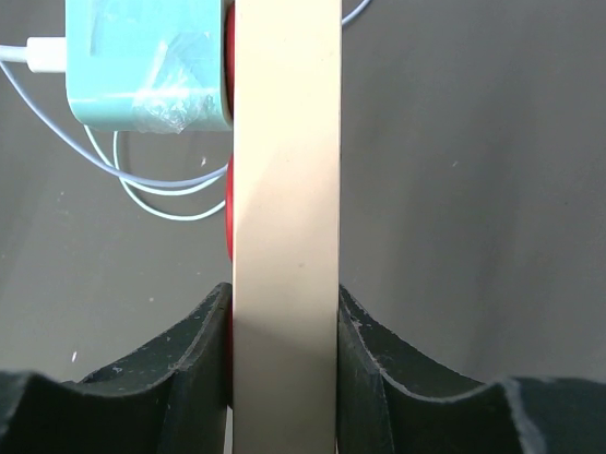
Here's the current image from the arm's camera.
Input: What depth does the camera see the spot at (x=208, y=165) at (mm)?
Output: 307 millimeters
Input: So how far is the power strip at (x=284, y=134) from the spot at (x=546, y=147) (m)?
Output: 0.161 meters
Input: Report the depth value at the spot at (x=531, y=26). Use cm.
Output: 23.0 centimeters
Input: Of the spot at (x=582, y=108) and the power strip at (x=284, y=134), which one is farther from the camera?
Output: the spot at (x=582, y=108)
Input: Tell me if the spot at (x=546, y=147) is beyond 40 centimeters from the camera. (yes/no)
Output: no
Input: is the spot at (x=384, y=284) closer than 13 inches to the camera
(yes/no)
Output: yes
